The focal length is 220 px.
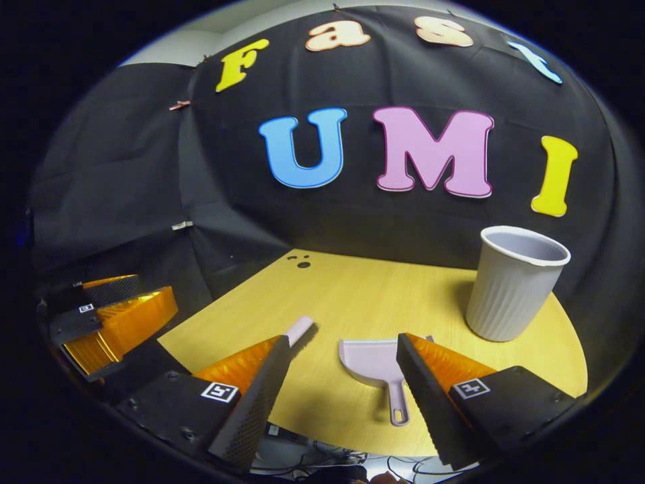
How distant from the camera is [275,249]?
896 millimetres

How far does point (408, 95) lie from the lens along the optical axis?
1.288 feet

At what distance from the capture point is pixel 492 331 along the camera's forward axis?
33.6cm

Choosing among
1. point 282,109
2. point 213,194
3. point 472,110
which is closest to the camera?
point 472,110

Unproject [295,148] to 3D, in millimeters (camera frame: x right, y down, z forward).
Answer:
(-90, -331, 610)

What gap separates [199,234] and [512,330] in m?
1.09

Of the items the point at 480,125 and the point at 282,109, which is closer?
the point at 480,125

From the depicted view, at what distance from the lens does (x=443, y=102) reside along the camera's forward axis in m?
0.37

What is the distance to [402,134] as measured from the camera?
0.47m

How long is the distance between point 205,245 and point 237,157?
1.378 ft

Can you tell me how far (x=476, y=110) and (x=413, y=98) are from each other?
0.17 meters

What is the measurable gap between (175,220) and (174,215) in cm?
2.5

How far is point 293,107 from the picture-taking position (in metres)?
0.53

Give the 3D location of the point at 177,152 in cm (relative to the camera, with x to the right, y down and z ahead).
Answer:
(-60.2, -41.6, 65.6)

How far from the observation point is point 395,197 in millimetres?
589

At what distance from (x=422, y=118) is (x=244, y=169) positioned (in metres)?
0.62

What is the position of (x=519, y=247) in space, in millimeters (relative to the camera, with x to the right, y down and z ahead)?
(501, 10, 378)

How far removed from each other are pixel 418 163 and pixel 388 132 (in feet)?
0.41

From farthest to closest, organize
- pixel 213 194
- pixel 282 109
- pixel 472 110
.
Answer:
pixel 213 194, pixel 282 109, pixel 472 110

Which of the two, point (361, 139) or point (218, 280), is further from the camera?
point (218, 280)

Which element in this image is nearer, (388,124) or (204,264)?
(388,124)

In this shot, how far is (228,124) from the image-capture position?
638mm

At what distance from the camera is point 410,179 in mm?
534
